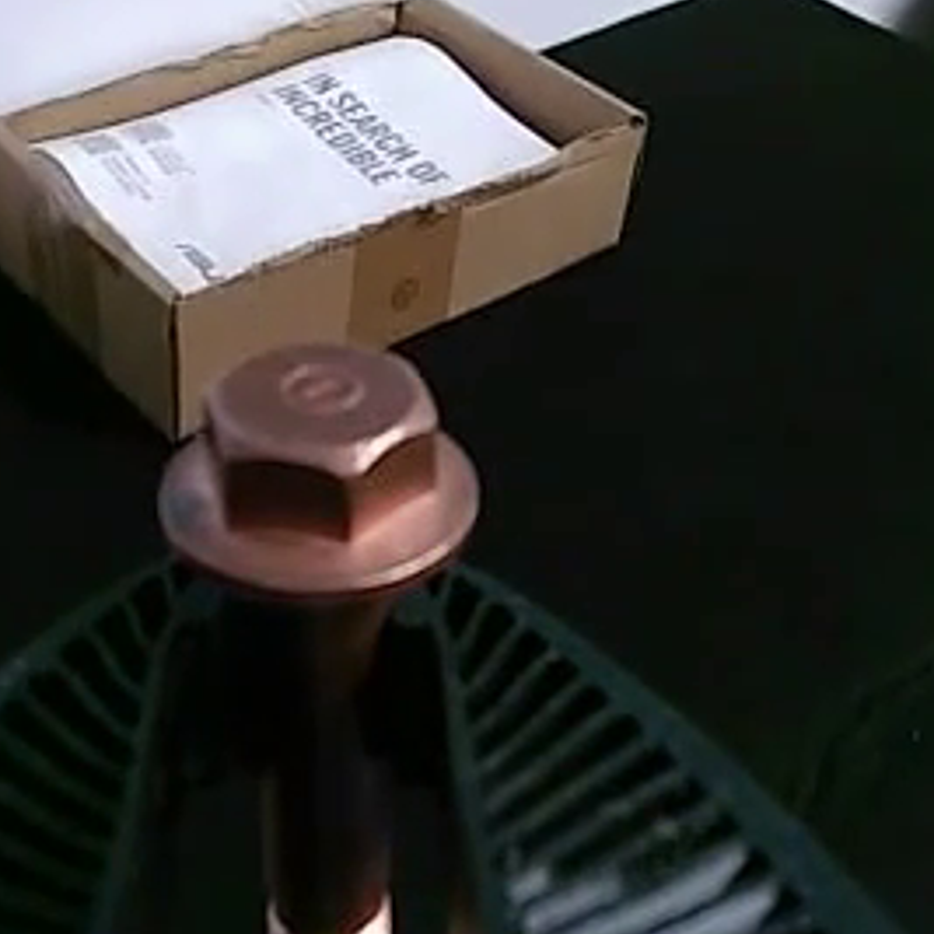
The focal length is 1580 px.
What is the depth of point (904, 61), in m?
0.702
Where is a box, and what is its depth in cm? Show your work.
Position in the image: (379, 285)
Edges: (26, 293), (638, 114)
Apparent span = sqrt((638 - 26)**2 + (293 - 114)**2) = 638 px
Actual span ~ 20.0 cm
Distance = focal length * actual span / apparent span = 1580 * 20.0 / 638 = 49.5 cm
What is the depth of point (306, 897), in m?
0.124
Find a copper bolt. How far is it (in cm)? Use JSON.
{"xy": [323, 494], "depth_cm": 10.7}
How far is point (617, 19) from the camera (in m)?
0.659
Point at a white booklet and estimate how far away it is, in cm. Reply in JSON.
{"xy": [302, 155], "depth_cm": 48.8}
